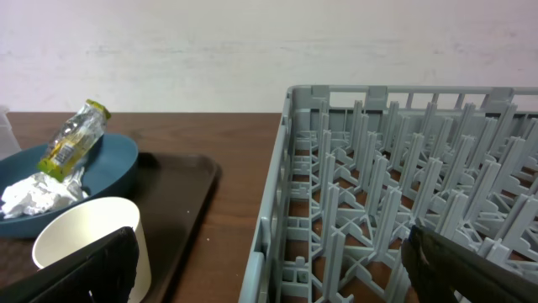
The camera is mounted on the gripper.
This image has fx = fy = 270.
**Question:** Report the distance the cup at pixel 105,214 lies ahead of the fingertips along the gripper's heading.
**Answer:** 12.2cm

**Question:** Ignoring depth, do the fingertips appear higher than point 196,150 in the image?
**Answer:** No

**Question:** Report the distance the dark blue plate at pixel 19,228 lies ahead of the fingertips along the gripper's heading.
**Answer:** 14.6cm

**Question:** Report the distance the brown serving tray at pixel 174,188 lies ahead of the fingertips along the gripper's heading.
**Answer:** 26.0cm

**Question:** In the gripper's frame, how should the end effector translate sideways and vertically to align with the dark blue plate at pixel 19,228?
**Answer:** 25.5cm to the left, 11.7cm down

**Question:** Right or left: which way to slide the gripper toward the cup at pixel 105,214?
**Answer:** Left

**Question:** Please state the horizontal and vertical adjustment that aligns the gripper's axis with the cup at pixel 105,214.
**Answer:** 14.4cm to the left, 8.0cm down

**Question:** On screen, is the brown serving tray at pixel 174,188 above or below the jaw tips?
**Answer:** Above

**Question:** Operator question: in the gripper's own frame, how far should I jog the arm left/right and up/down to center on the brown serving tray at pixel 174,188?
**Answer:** 13.4cm to the left, 14.0cm down

